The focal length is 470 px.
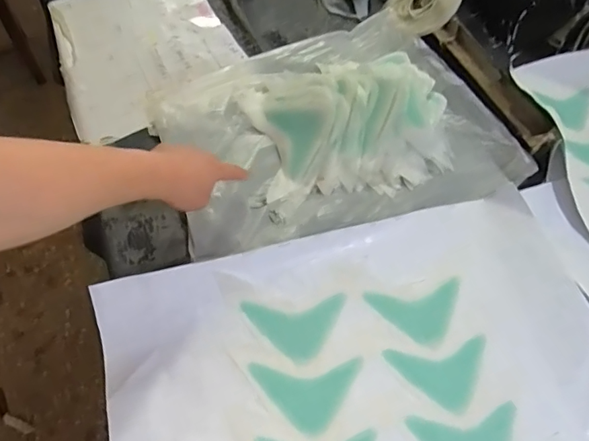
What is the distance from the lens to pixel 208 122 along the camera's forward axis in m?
0.68

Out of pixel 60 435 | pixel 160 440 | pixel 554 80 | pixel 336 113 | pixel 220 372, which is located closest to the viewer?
pixel 160 440

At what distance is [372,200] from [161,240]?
28.1cm

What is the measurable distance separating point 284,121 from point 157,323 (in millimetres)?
333

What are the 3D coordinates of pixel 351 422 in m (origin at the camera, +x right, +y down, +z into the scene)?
(0.059, 0.209, 0.490)

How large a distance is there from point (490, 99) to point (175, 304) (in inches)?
21.35

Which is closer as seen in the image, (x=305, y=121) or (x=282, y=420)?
(x=282, y=420)

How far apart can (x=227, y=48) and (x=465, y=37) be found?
39.6cm

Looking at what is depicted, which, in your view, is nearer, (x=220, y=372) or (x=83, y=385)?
(x=220, y=372)

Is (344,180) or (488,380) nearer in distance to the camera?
(488,380)

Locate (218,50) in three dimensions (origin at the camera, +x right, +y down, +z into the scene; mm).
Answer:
(-133, -297, 824)

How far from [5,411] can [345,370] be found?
3.542ft

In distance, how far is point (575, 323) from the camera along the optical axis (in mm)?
567

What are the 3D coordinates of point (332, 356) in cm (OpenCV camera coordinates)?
(4.2, 15.1, 52.5)

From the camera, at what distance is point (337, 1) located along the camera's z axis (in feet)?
2.99

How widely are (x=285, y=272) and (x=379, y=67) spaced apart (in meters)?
0.36

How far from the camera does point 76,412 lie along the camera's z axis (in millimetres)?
1204

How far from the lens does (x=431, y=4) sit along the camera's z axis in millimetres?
780

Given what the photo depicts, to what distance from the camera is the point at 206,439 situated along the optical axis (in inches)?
17.97

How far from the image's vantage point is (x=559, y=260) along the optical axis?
0.60 meters

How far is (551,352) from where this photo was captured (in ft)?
1.81

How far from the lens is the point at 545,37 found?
2.807 ft

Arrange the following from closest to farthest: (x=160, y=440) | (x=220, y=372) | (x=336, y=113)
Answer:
1. (x=160, y=440)
2. (x=220, y=372)
3. (x=336, y=113)
